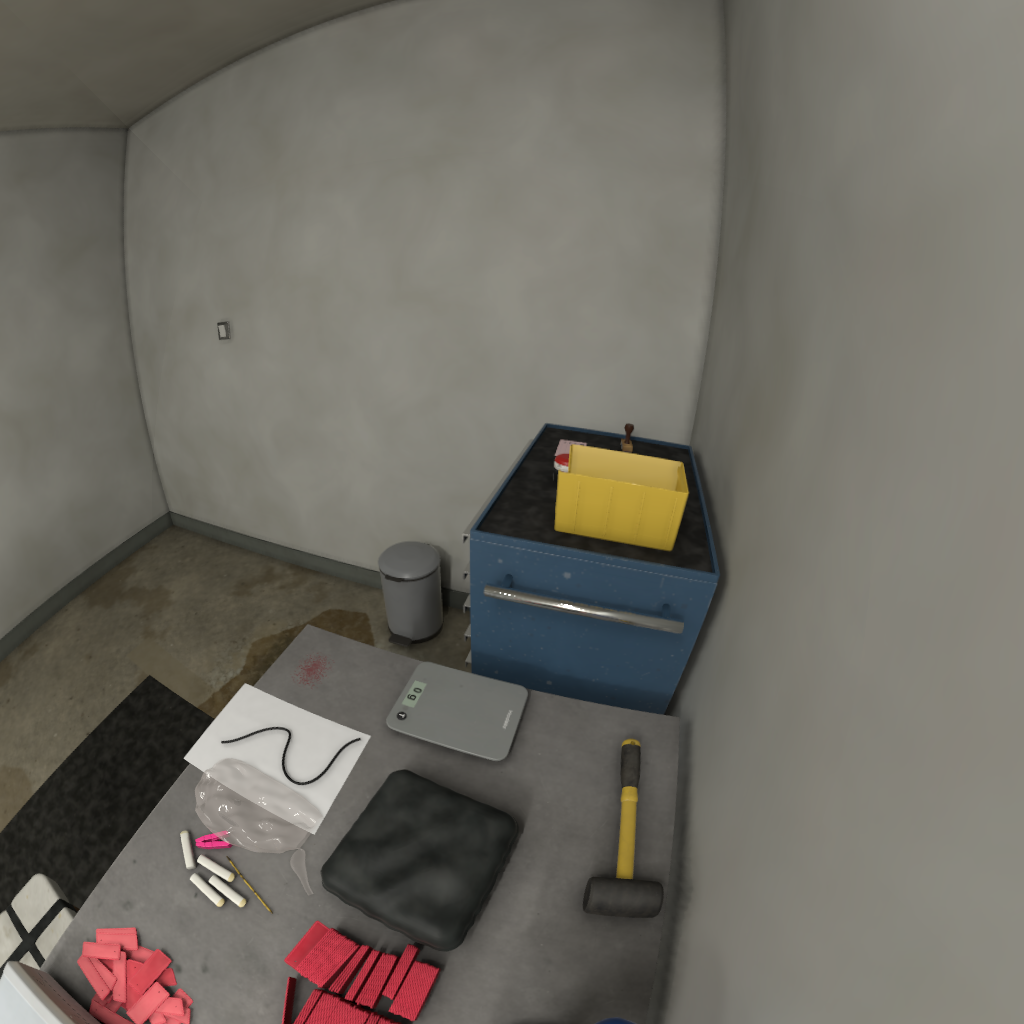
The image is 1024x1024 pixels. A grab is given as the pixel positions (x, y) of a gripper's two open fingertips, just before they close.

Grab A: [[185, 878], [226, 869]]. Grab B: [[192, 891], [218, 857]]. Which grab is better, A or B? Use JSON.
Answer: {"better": "B", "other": "slips"}

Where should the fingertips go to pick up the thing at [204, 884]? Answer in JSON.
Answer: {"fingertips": [[204, 904], [226, 862]]}

